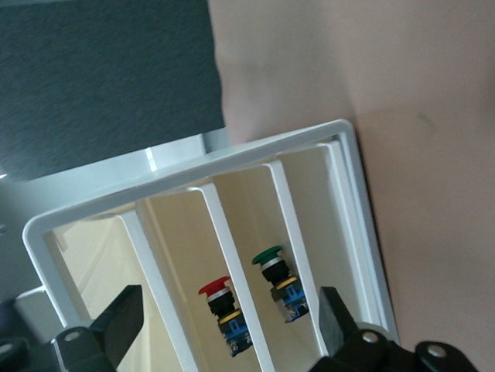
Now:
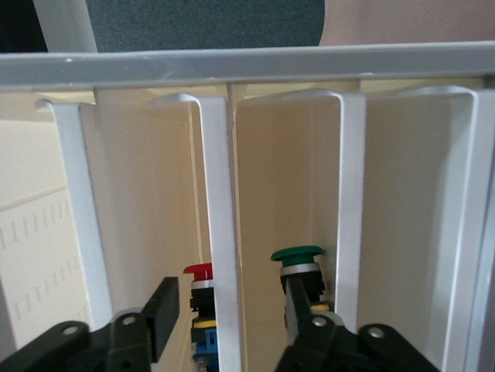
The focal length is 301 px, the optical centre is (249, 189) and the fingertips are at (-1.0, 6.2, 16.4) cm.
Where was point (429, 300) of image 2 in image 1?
[345, 253]
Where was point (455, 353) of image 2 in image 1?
[365, 275]
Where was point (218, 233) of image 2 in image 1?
[229, 256]
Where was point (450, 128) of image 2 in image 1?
[324, 161]
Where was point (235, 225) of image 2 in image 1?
[237, 249]
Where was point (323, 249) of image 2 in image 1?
[281, 246]
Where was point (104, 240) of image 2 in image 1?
[165, 283]
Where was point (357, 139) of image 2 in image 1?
[283, 182]
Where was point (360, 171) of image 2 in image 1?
[289, 198]
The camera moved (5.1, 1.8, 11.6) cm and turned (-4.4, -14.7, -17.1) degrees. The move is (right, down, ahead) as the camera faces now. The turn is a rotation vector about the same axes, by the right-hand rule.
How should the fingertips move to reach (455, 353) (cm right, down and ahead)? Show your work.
In image 1: (365, 275)
Lens distortion: small
Without the rotation = (365, 275) rotated by (4.4, 14.7, 17.1) degrees = (428, 306)
Shift in y = 306 − 353 = -47 px
Pixels from centre = 306 − 189 = 117 px
Depth = (focal length × move down − pixels from centre × move ahead) / shift = (301 × 1.8 − 117 × 11.6) / (-47) = (541.8 − 1357.2) / (-47) = -815.4 / (-47) = 17.3 cm
Right of the camera = (x − centre x) × depth / focal length = (455 − 249) × 17.3 / 301 = 11.8 cm
Down from the camera = (y − centre y) × depth / focal length = (353 − 189) × 17.3 / 301 = 9.4 cm
From the fingertips = (right, down, depth) − fingertips = (11.8, 9.4, 17.3) − (-1.0, 6.2, 16.4) = (12.8, 3.2, 0.9) cm
Would closing now pinch that exact spot? no
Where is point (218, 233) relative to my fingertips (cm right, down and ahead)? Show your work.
In image 1: (229, 256)
Lens distortion: small
Without the rotation = (229, 256) rotated by (4.4, 14.7, 17.1) degrees = (290, 235)
Shift in x = 290 − 218 = 72 px
Pixels from centre = 290 − 249 = 41 px
Depth = (focal length × move right − pixels from centre × move ahead) / shift = (301 × 5.1 − 41 × 11.6) / 72 = (1535.1 − 475.6) / 72 = 1059.5 / 72 = 14.7 cm
Right of the camera = (x − centre x) × depth / focal length = (218 − 249) × 14.7 / 301 = -1.5 cm
Down from the camera = (y − centre y) × depth / focal length = (233 − 189) × 14.7 / 301 = 2.1 cm
From the fingertips = (right, down, depth) − fingertips = (-1.5, 2.1, 14.7) − (-1.0, 6.2, 16.4) = (-0.5, -4.1, -1.7) cm
Would closing now pinch that exact spot? no
